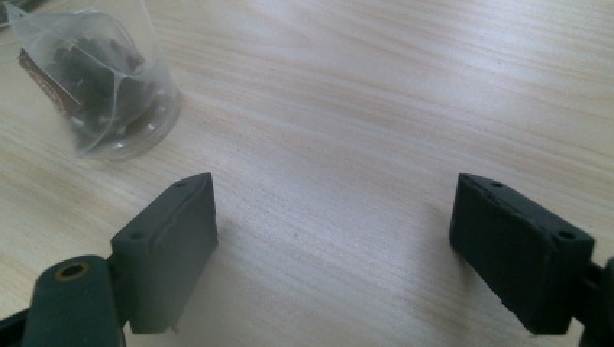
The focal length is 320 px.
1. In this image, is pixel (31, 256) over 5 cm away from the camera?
yes
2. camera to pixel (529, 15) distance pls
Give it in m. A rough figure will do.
around 0.16 m
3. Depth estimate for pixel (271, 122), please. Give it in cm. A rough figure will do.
around 13 cm
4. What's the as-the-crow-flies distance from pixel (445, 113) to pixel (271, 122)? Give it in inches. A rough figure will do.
around 3 in
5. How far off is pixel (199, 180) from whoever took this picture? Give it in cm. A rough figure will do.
around 8 cm
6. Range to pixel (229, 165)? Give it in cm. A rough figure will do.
around 12 cm
